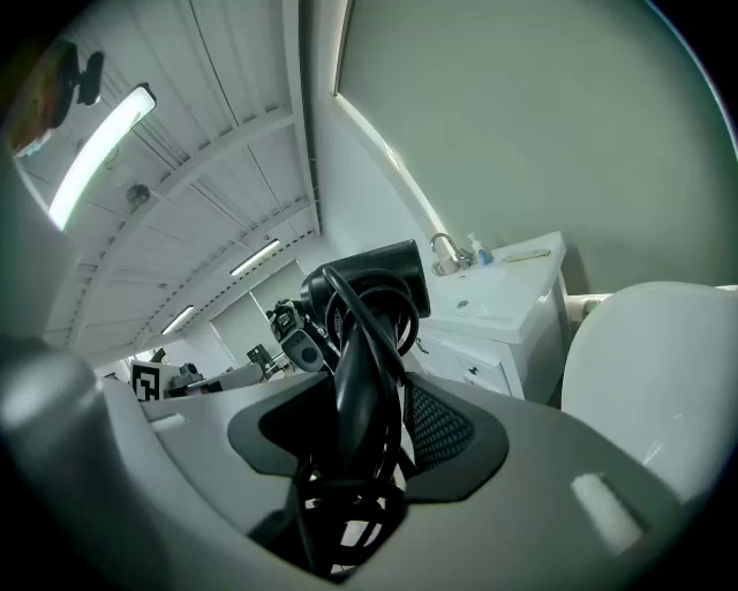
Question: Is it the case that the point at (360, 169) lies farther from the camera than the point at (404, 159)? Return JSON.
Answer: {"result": true}

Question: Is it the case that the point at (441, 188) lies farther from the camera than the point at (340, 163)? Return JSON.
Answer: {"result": false}

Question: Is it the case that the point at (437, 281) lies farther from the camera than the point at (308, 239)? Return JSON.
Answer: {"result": false}

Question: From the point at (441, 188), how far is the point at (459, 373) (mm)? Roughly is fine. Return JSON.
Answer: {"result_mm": 1043}

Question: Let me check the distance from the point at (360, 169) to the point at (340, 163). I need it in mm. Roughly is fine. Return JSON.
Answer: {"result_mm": 396}

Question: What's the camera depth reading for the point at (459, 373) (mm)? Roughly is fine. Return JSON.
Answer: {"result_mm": 732}

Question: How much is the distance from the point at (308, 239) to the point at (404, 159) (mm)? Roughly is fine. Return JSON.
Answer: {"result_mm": 3290}

